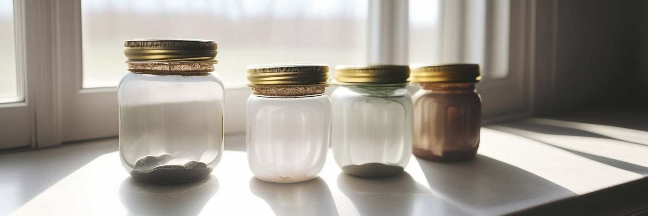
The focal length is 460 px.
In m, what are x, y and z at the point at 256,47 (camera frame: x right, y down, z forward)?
(-0.14, -0.13, 0.97)

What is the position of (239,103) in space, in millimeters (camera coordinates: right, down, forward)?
(-175, -9, 959)

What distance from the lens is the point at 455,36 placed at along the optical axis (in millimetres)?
1338

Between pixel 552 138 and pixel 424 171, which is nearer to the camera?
pixel 424 171

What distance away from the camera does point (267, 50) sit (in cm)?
99

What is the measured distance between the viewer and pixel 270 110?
22.9 inches

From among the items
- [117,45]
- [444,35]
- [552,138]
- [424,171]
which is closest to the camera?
[424,171]

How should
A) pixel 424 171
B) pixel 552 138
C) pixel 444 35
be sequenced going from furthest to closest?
1. pixel 444 35
2. pixel 552 138
3. pixel 424 171

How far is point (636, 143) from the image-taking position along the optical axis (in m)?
0.96

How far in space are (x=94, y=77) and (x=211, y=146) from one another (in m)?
0.36

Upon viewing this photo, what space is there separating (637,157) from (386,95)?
0.52m

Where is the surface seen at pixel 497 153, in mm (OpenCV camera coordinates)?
(323, 84, 863)

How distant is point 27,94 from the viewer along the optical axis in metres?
0.77

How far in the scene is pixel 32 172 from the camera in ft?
2.15

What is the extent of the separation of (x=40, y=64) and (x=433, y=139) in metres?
0.66

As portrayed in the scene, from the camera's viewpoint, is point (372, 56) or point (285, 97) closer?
point (285, 97)

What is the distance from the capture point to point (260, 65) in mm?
572

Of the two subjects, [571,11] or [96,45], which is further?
[571,11]

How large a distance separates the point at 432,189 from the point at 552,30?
1024 mm

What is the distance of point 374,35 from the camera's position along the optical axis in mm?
1129

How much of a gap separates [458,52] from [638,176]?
2.35 ft

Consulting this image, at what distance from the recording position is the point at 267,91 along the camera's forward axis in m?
0.58

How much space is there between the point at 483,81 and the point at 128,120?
1009 mm
